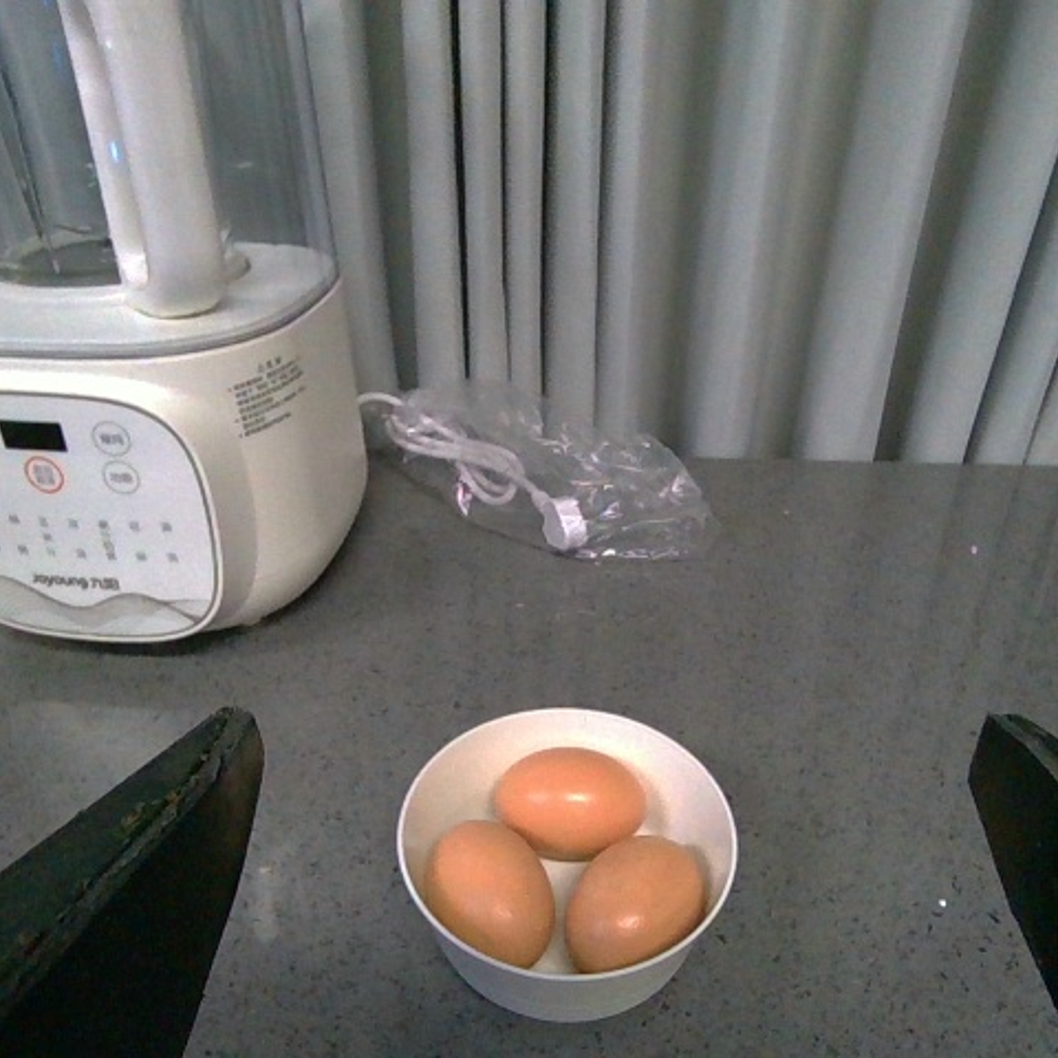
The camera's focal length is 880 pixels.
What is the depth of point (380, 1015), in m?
0.297
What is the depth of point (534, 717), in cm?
35.6
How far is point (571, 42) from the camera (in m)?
0.521
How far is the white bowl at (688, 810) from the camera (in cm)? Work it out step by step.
Real size ~ 11.6 cm
Edges: (466, 980), (654, 729)
Apparent size = sqrt((654 - 466)**2 + (980 - 729)**2) = 314 px
Distance from the camera = focal length * real size / apparent size = 880 * 11.6 / 314 = 32.5 cm
